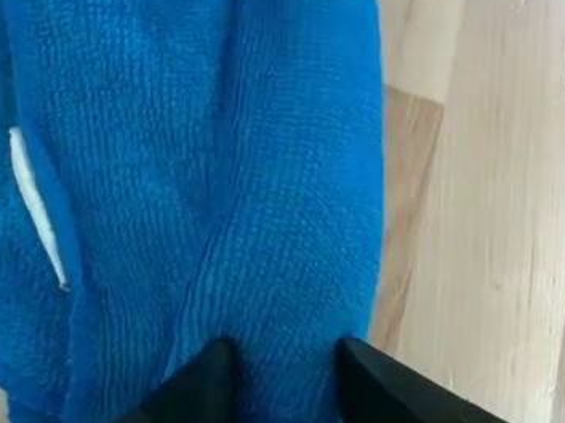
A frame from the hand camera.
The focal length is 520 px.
Query: can u tell if the small white tag at (40, 204) is left or right of gripper
A. right B. left
Result: B. left
Query: Would the jaws have to travel up or down in the wrist-cam image to be aimed directly at the small white tag at (40, 204)?
A. down B. up
Result: B. up
